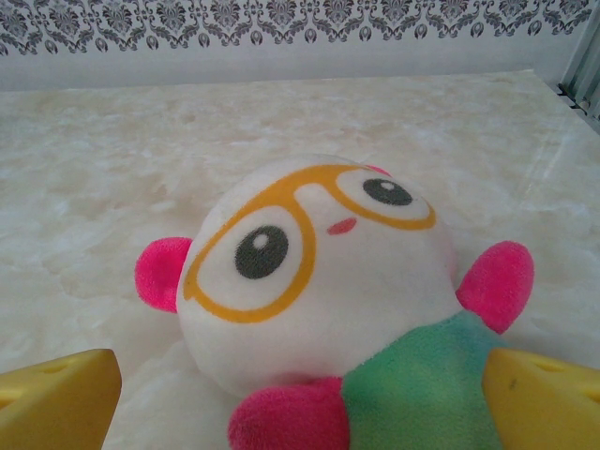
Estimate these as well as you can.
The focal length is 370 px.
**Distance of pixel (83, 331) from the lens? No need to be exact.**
20 centimeters or so.

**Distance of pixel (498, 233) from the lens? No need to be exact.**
24 centimeters or so.

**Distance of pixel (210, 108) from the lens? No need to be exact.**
38 centimeters or so.

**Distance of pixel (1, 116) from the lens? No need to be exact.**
39 centimeters or so.

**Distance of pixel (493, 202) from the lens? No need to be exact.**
26 centimeters or so.

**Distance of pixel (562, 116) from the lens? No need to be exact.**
34 centimeters or so.

